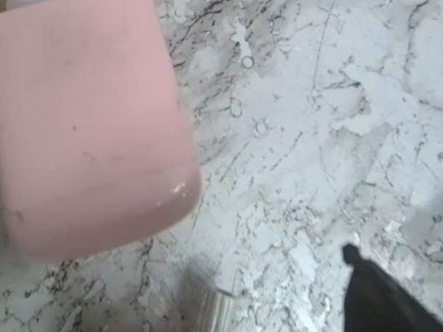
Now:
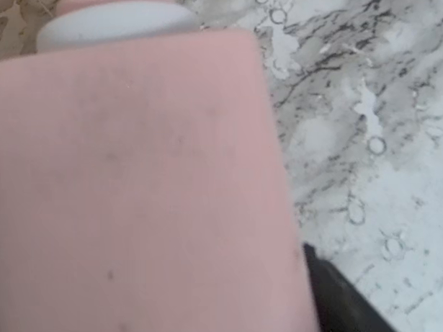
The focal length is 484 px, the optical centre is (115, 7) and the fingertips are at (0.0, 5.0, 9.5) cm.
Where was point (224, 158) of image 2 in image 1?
[131, 57]
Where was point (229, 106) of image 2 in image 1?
[134, 24]
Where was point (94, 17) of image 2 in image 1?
out of view
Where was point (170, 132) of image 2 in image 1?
[101, 45]
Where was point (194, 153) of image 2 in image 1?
[116, 54]
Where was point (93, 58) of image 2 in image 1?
[49, 7]
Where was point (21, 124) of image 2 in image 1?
[9, 51]
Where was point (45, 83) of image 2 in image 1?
[21, 25]
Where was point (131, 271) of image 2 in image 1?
[86, 123]
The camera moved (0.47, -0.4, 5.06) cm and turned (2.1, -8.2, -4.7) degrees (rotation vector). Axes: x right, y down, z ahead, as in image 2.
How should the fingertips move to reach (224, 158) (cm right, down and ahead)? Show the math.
Match in image 1: (131, 57)
Lens distortion: small
With the camera's turn undone = (131, 57) rotated by (-2.1, 8.2, 4.7) degrees = (196, 80)
Shift in y = 80 - 158 = -78 px
Pixels from centre = 80 - 7 = 73 px
Depth = (focal length * move down - pixels from centre * move ahead) / shift = (484 * (-0.4) - 73 * 5.06) / (-78) = (-193.6 - 369.38) / (-78) = -562.98 / (-78) = 7.2 cm
Right of the camera ~ 1.6 cm
Down from the camera ~ 2.1 cm
Offset = (right, down, depth) - fingertips = (1.6, 2.1, 7.2) - (0.0, 5.0, 9.5) = (1.6, -2.9, -2.3) cm
Between the fingers? no
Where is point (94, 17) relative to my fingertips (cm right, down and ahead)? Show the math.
Match in image 1: out of view, so can't triangulate
Depth by eye ~ 8.8 cm
Right of the camera = (x - centre x) * depth / focal length = (94 - 115) * 8.8 / 484 = -0.4 cm
Down from the camera = (y - centre y) * depth / focal length = (17 - 7) * 8.8 / 484 = 0.2 cm
Offset = (right, down, depth) - fingertips = (-0.4, 0.2, 8.8) - (0.0, 5.0, 9.5) = (-0.4, -4.8, -0.7) cm
Between the fingers? no
